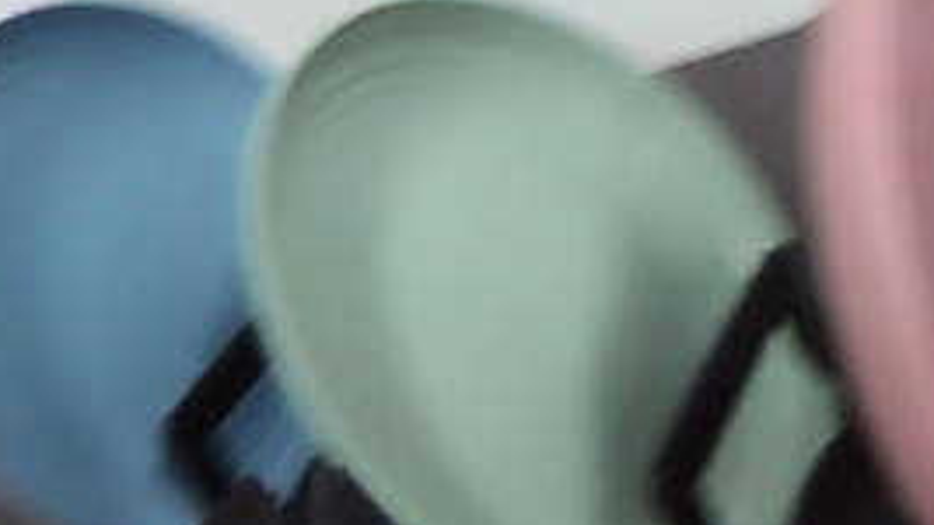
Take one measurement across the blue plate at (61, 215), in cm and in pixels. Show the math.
Actual size ≈ 18.1 cm
Edges: (48, 522), (87, 5)
Size in the image = sqrt((87 - 48)^2 + (522 - 5)^2) = 518 px
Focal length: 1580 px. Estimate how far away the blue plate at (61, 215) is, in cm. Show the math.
Distance from the camera = focal length * actual size / size in the image = 1580 * 18.1 / 518 = 55.2 cm
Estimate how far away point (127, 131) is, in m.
0.579
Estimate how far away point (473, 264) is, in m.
0.486
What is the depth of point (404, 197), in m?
0.484
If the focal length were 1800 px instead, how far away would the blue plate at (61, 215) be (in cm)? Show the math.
Distance from the camera = focal length * actual size / size in the image = 1800 * 18.1 / 518 = 62.9 cm
